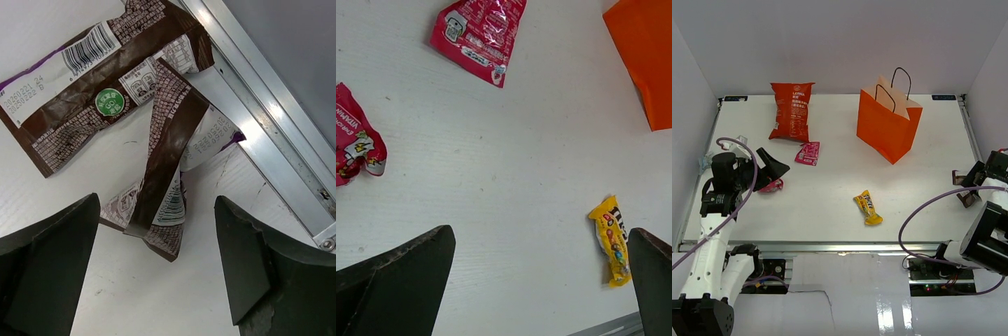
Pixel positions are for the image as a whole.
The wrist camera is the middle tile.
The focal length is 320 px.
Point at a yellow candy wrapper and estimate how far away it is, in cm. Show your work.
Position in the image: (612, 239)
Endpoints: (600, 203), (626, 283)
Size in pixels = sqrt((626 - 600)^2 + (283 - 203)^2) = 84 px
Real size: about 12.8 cm
Depth = focal length * real size / size in pixels = 320 * 12.8 / 84 = 48.8 cm
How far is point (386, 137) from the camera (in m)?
0.277
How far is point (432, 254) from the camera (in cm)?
12.5
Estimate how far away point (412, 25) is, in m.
0.290
